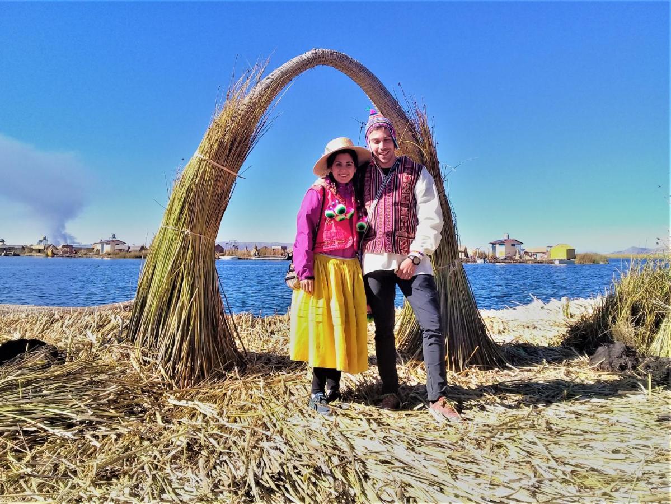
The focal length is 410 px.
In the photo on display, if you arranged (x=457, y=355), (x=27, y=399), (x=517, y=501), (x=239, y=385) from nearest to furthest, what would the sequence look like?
1. (x=517, y=501)
2. (x=27, y=399)
3. (x=239, y=385)
4. (x=457, y=355)

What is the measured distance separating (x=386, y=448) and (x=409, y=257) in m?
0.95

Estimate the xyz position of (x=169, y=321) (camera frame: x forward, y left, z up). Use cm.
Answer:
(262, 107, -45)

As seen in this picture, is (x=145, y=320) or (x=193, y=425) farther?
(x=145, y=320)

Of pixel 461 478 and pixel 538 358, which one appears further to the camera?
pixel 538 358

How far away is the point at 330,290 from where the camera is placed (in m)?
2.20

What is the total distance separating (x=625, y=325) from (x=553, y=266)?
1267 inches

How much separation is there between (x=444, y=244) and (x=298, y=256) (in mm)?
1430

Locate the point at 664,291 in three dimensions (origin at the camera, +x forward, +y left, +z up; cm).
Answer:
(345, -278, -33)

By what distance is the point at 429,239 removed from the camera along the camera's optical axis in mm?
2195

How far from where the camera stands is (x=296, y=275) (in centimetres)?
221

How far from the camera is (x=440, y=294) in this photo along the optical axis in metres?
3.13

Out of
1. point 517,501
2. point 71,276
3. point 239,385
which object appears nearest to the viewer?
point 517,501

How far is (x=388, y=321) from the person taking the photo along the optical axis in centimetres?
229

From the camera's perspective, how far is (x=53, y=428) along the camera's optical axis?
1789 mm

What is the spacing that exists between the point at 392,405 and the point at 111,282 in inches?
576

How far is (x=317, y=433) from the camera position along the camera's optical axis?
1.87 metres

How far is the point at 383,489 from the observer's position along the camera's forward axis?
144cm

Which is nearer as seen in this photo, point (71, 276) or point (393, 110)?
point (393, 110)

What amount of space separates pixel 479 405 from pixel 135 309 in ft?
7.51

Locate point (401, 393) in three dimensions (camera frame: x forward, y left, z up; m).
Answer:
(2.43, -0.39, -0.84)

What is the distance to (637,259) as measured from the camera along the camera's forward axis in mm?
3713

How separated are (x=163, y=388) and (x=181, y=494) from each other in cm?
106
